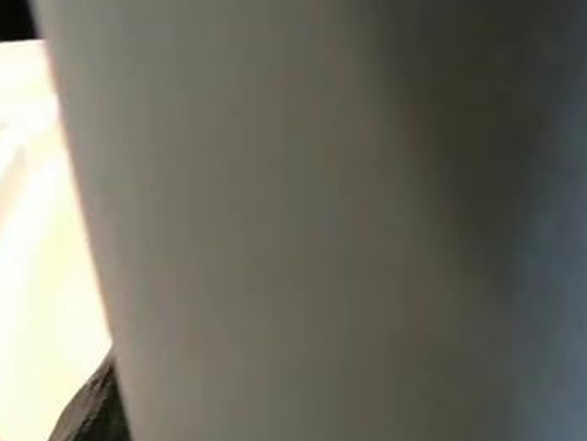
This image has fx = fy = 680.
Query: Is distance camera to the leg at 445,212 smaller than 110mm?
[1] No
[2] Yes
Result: [2] Yes
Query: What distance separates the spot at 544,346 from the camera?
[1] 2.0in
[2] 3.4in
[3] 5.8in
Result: [1] 2.0in
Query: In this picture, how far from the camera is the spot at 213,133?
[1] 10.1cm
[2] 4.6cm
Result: [2] 4.6cm
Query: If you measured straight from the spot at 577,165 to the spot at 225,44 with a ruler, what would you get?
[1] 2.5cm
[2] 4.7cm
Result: [1] 2.5cm
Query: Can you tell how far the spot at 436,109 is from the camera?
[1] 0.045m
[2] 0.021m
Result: [1] 0.045m
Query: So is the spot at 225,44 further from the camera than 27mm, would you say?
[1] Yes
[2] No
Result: [1] Yes
